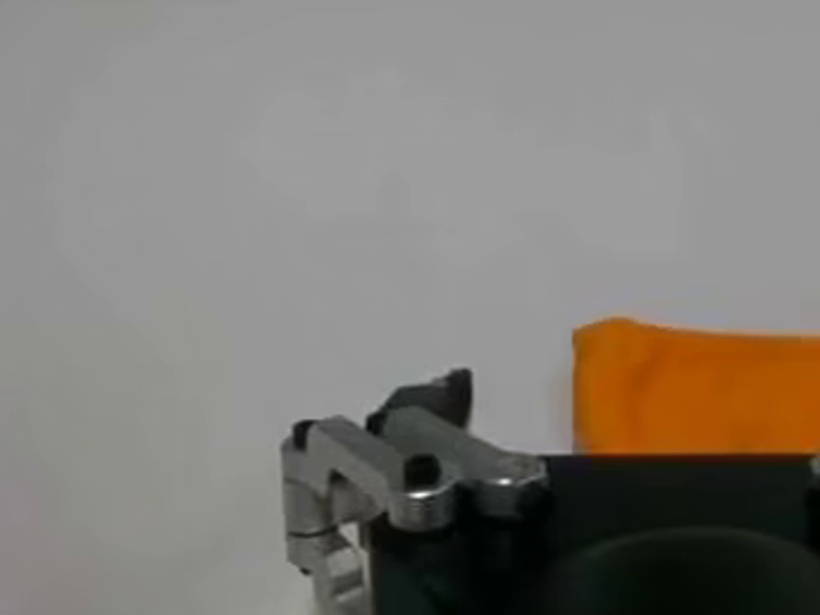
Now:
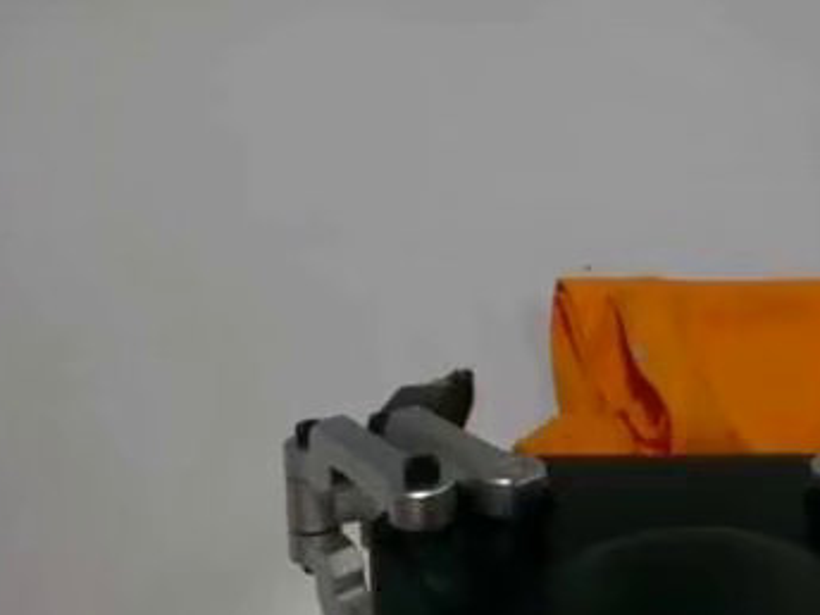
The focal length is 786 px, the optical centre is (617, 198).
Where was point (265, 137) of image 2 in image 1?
[221, 495]
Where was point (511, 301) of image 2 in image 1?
out of view
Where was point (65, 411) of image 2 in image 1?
out of view
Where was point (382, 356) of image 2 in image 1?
out of view
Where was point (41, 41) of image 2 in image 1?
out of view
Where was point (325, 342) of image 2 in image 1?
out of view
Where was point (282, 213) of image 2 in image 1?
out of view
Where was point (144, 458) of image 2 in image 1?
out of view
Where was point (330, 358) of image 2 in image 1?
out of view
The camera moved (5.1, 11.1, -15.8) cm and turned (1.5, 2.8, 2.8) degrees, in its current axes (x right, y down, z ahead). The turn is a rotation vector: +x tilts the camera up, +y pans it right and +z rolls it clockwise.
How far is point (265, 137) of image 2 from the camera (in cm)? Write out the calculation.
Same point in image 1: (221, 495)
Lens distortion: small
Without the rotation = (221, 495) rotated by (-1.5, -2.8, -2.8) degrees = (183, 548)
Shift in y = 548 - 137 = 411 px
Pixels from centre = 548 - 198 = 350 px
Depth = (focal length · move down - pixels from centre · move ahead) / shift = (786 · 11.1 - 350 · (-15.8)) / 411 = (8724.6 - (-5530)) / 411 = 14254.6 / 411 = 34.7 cm
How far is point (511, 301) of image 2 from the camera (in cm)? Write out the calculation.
Same point in image 1: out of view, so can't triangulate
Estimated depth ≈ 29.0 cm
